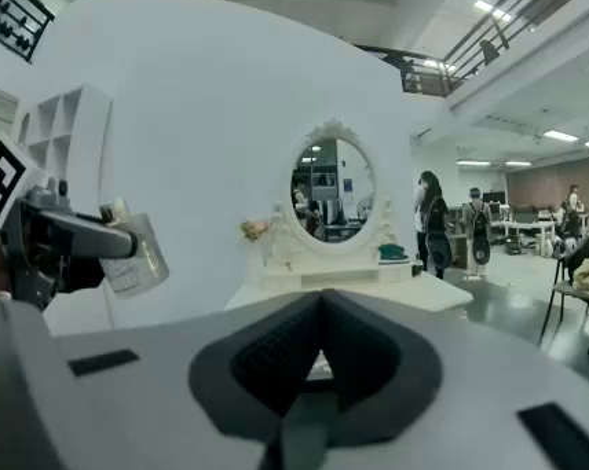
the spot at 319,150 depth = 1063 millimetres
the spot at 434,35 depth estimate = 2462 millimetres
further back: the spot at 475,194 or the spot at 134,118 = The spot at 475,194
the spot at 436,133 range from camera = 3085 millimetres
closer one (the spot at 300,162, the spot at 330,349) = The spot at 330,349
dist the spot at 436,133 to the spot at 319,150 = 3567 millimetres
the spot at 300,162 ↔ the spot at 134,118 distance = 984 millimetres
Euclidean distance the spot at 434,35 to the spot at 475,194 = 3593 millimetres
